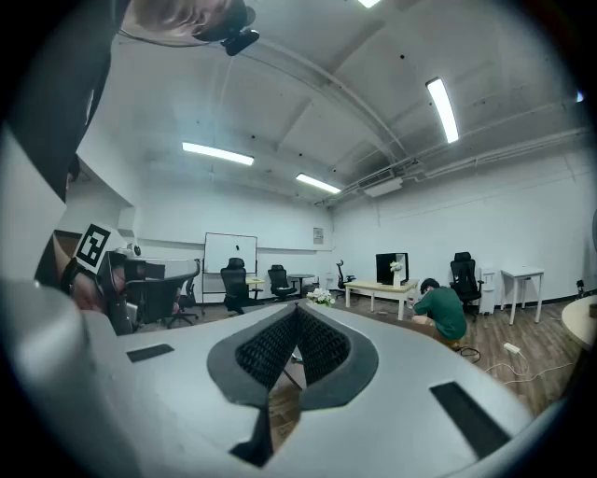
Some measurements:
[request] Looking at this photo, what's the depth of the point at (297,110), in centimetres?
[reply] Close to 191.4 centimetres.
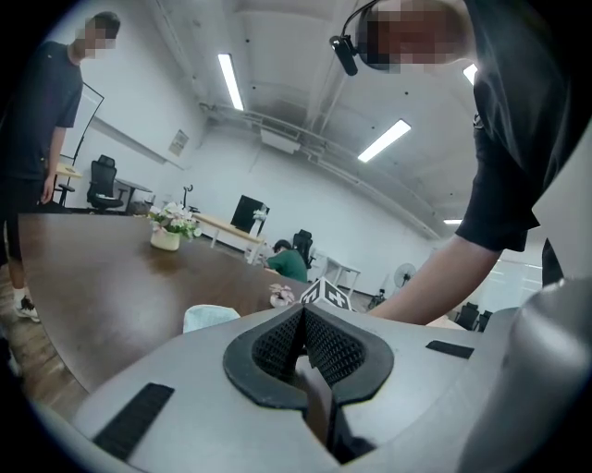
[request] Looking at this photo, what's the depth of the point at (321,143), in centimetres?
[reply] Close to 282.2 centimetres.
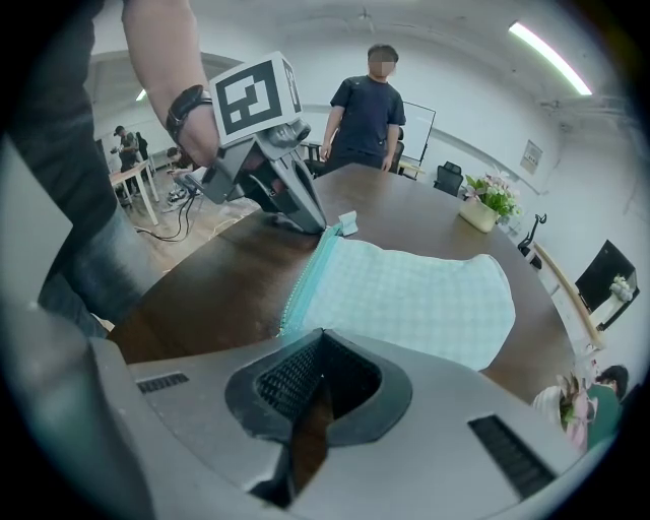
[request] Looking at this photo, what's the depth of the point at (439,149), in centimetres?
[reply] Close to 204.5 centimetres.
